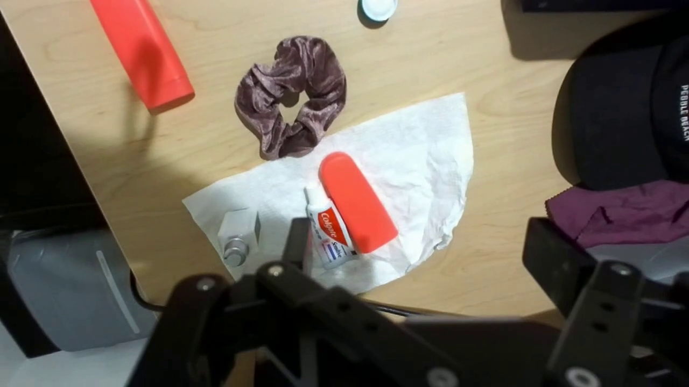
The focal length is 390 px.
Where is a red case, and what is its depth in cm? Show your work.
Position in the image: (144, 50)
Opposite edges: (120, 60), (166, 36)
Size in the image = √((166 − 120)² + (60 − 36)²) = 52 px
True size ≈ 4.0 cm
Depth = focal length × true size ÷ size in the image = 390 × 4.0 ÷ 52 = 30.0 cm
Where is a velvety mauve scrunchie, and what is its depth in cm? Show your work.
Position in the image: (304, 69)
Opposite edges: (245, 124), (342, 70)
Size in the image = √((342 − 245)² + (124 − 70)²) = 111 px
True size ≈ 9.5 cm
Depth = focal length × true size ÷ size in the image = 390 × 9.5 ÷ 111 = 33.4 cm
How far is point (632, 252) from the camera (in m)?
0.447
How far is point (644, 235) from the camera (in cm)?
43.3
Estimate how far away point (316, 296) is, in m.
0.097
